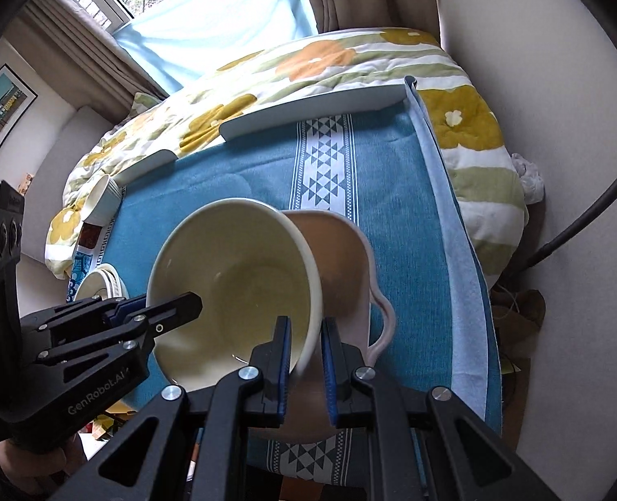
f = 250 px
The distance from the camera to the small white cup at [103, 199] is 35.0 cm.
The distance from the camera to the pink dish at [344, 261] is 14.9 cm.
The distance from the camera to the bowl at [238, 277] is 16.5 cm.
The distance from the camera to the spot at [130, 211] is 37.2 cm.
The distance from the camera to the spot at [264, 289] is 16.1 cm.
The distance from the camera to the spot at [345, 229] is 15.0 cm.
